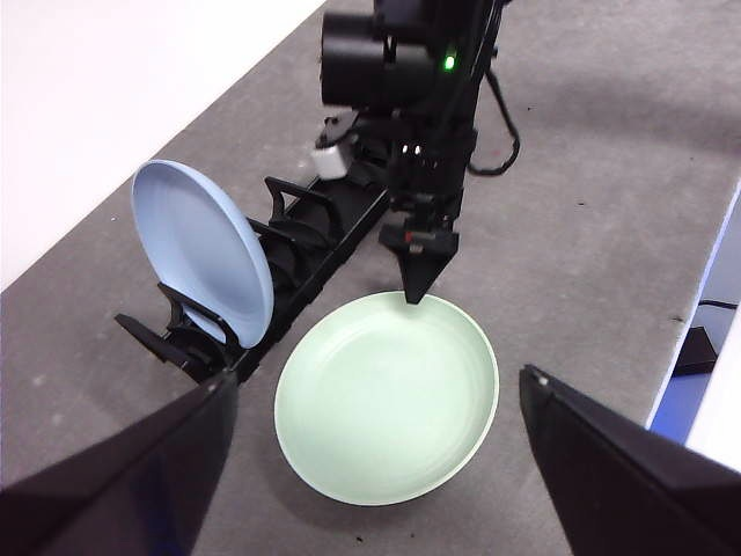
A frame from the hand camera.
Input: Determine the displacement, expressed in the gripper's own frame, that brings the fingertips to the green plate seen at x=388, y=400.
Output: Right 0.008 m, down 0.196 m, forward 0.290 m.
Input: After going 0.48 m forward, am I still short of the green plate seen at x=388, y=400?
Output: No.
